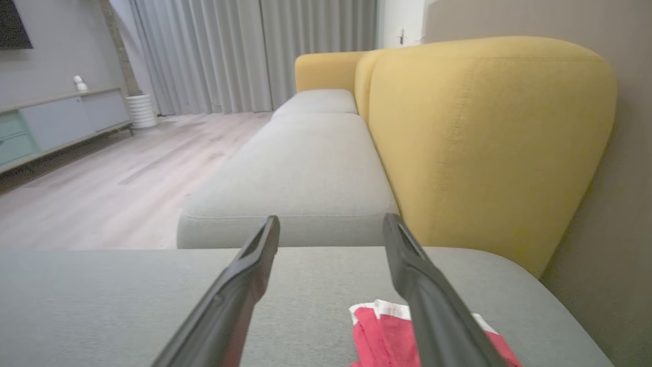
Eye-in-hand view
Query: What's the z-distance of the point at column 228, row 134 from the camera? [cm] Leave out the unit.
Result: 265.8
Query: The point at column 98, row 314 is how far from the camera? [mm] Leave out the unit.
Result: 313
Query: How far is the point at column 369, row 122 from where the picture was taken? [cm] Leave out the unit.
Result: 145.3
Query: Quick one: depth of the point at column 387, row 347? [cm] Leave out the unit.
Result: 21.9
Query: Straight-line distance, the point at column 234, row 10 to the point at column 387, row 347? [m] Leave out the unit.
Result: 3.952
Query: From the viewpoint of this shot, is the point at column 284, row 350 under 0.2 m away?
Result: Nope.
